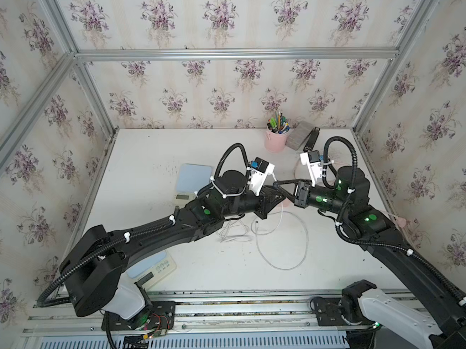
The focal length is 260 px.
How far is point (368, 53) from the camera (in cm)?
96.3
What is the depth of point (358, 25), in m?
0.919
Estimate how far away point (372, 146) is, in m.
1.169
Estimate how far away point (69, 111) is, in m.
0.944
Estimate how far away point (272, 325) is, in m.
0.732
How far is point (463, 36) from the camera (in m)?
0.742
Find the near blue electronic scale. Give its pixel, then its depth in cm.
(151, 271), 80.3 cm
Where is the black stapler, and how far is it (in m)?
(313, 135), 1.188 m
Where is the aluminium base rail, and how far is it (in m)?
(203, 321), 0.734 m
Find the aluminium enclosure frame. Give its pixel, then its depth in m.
(76, 57), 0.931 m
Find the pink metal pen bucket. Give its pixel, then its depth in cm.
(275, 143), 111.0 cm
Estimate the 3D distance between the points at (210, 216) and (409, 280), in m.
0.399
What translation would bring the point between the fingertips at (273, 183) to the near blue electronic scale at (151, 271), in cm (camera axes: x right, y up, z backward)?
-35.9, -28.0, -8.8
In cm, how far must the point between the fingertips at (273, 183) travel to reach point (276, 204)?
5.6
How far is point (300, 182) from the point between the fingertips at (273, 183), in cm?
8.4
